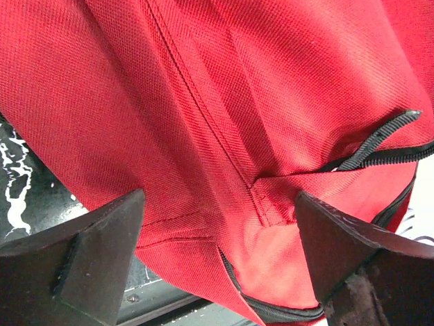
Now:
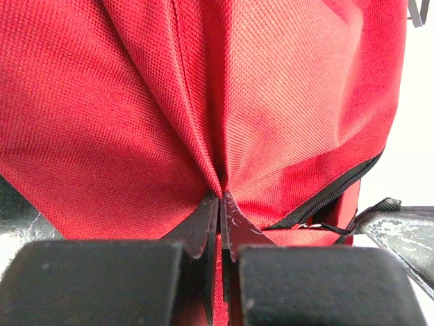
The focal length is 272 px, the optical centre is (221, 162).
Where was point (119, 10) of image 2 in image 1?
out of view
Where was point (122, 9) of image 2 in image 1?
out of view
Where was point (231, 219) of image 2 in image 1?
on the gripper
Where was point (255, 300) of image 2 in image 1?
on the gripper
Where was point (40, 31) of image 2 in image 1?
out of view
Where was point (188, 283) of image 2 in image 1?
on the gripper
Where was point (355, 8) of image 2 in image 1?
out of view
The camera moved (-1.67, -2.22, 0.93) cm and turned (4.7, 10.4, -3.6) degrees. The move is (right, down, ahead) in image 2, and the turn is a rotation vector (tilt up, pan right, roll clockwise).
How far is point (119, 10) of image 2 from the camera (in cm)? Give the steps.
Same point in image 1: out of view, so can't triangulate
Estimated depth ≈ 9.4 cm
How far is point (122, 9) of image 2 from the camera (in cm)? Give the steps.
Same point in image 1: out of view, so can't triangulate
Estimated depth ≈ 9.4 cm
